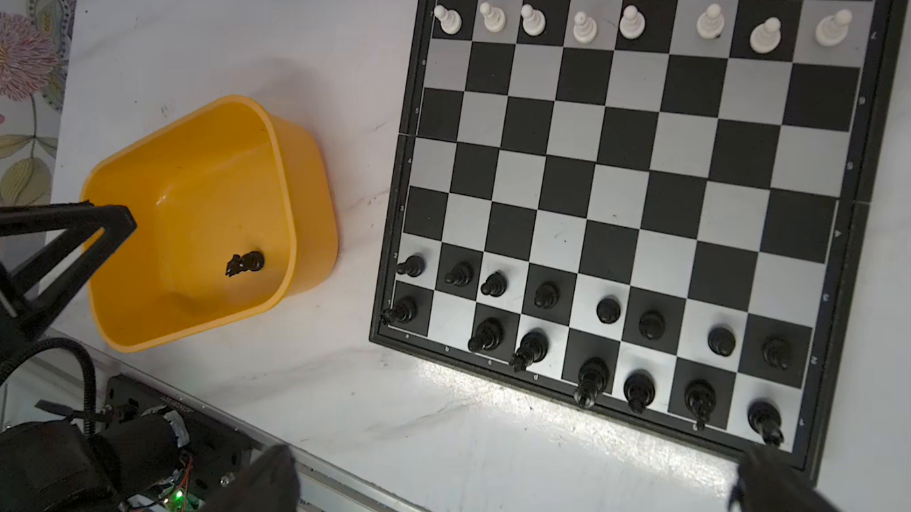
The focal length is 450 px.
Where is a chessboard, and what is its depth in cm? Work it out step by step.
Location: (639, 160)
Opposite edges: (403, 106), (870, 193)
Span in the image = sqrt((870 - 403)^2 + (193 - 106)^2) = 475 px
Actual span ≈ 31.4 cm
Distance from the camera = focal length * actual span / span in the image = 450 * 31.4 / 475 = 29.7 cm
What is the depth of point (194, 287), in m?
0.455
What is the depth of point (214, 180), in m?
0.447
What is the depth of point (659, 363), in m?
0.294
